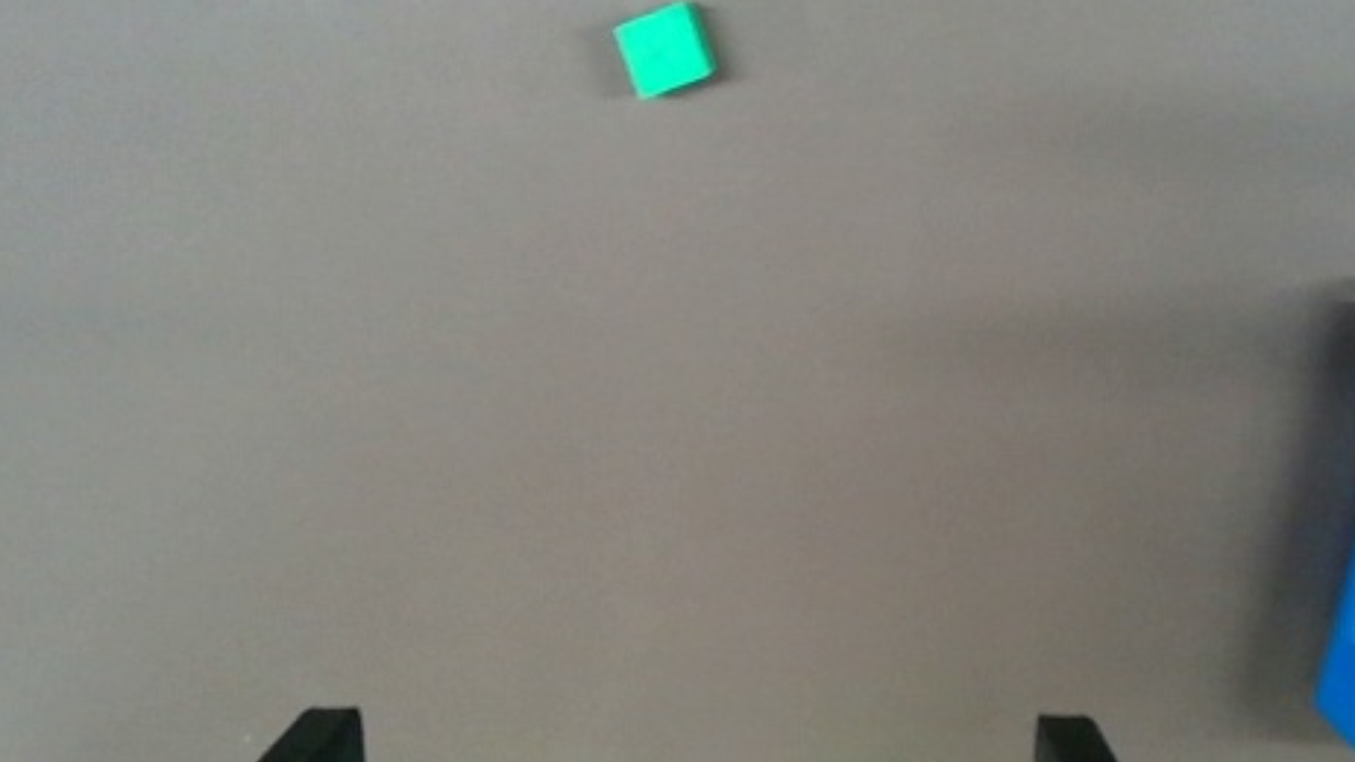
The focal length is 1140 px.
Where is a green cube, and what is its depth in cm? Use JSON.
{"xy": [664, 45], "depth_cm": 53.0}
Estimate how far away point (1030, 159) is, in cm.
55.3
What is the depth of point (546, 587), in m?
0.641
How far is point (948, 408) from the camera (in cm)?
59.5
